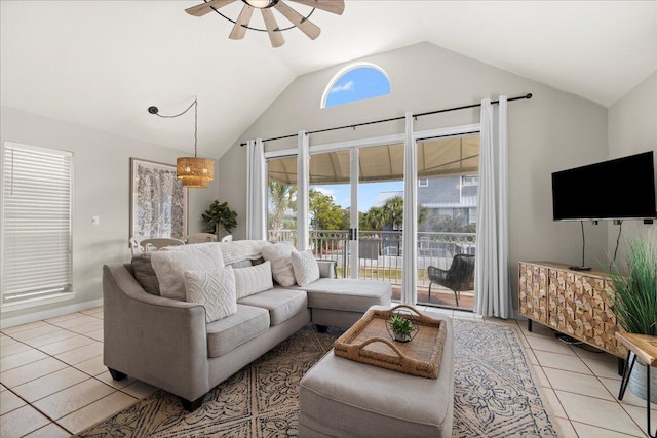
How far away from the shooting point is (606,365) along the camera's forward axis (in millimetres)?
2336

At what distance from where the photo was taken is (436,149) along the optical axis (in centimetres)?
394

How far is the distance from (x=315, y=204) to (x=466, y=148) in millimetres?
2344

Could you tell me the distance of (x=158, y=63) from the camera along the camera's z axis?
3551 mm

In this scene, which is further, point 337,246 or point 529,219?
point 337,246

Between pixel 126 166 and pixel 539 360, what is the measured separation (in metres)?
5.36

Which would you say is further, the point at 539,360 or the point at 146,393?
the point at 539,360

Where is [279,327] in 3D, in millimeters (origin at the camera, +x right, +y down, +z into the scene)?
(-407, 909, 2451)

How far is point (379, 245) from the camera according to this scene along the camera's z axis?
436 centimetres

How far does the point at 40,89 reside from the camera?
3.16 metres

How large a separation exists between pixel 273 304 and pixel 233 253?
757 millimetres

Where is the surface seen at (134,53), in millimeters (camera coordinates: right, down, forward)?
(-2189, -1870, 3318)

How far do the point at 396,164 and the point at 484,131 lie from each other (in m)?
1.14

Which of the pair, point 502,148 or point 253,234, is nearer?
point 502,148

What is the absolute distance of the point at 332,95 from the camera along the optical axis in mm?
4695

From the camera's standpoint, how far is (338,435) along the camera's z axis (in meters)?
1.26

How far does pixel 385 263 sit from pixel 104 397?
3427 mm

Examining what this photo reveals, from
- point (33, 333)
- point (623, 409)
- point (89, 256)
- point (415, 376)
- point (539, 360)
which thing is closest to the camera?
point (415, 376)

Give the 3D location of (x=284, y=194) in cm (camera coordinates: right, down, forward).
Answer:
(-77, -43, 514)

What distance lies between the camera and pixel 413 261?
151 inches

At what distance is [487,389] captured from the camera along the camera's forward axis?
200cm

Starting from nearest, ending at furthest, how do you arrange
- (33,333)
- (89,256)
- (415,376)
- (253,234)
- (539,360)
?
(415,376)
(539,360)
(33,333)
(89,256)
(253,234)

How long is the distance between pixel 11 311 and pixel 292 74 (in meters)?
4.73
